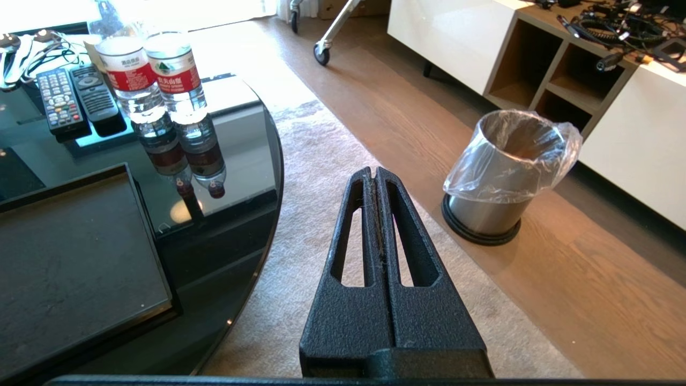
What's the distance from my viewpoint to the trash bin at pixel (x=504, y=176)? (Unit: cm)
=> ~77.9 cm.
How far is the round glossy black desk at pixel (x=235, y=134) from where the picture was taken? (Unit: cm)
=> ~55.1 cm.
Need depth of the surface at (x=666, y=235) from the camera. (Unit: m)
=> ~1.028 m.
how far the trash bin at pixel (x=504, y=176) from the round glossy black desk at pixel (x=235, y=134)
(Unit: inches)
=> ~22.8 in.
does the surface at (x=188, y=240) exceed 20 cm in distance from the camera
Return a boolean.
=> True
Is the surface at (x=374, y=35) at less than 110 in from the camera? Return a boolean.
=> True
